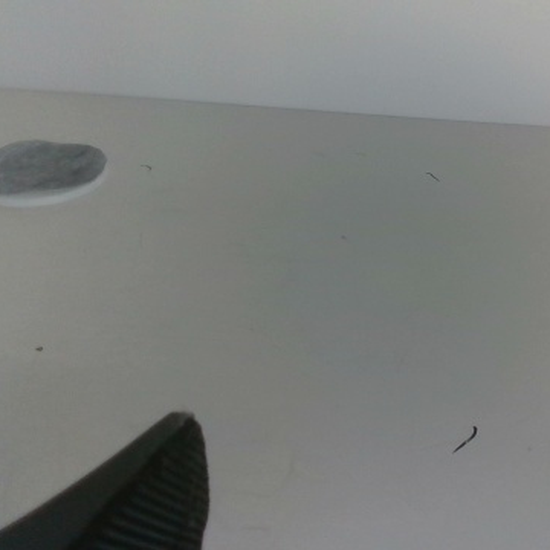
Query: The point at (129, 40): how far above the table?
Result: 0.051 m
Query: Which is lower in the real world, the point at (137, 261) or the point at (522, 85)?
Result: the point at (137, 261)
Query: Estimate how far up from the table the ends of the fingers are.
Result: 0.134 m
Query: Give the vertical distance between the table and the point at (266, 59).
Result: 0.043 m
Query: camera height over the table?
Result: 0.227 m
